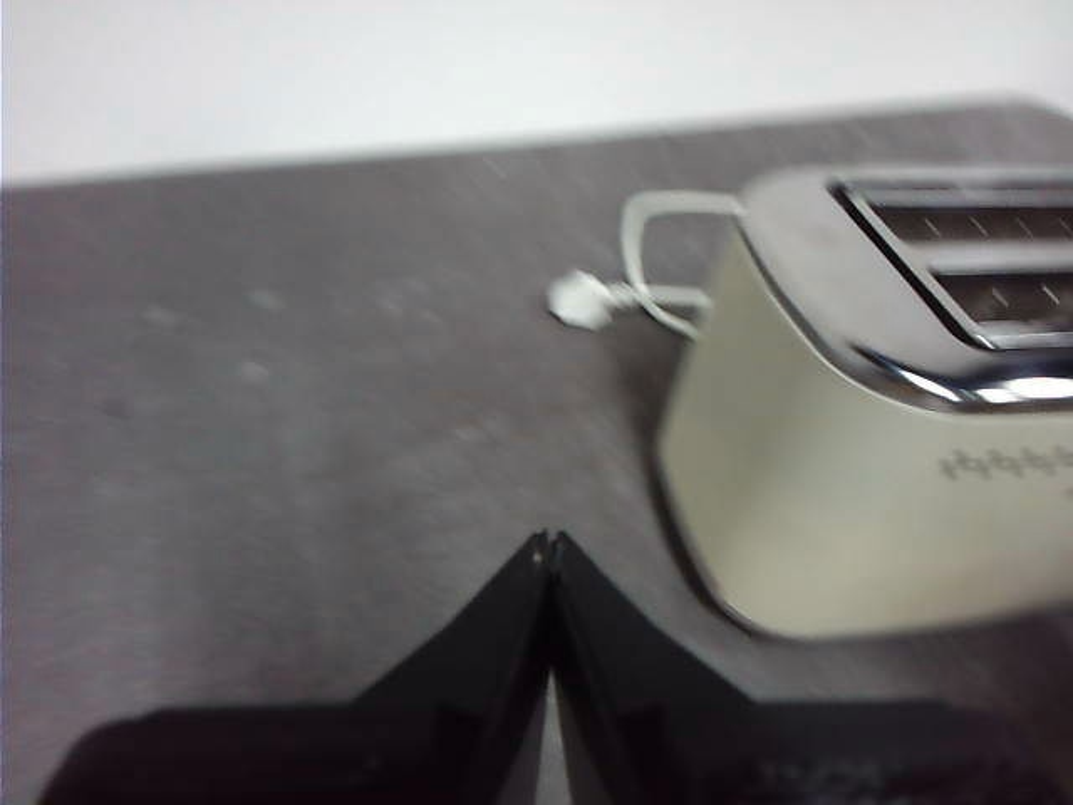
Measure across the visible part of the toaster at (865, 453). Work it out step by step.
Physical size ≈ 21.0 cm
Endpoints: (865, 168), (865, 633)
Size in pixels = 633 − 168 = 465 px
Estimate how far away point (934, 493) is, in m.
0.277
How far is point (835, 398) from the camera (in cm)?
26.4
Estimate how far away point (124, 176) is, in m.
0.614
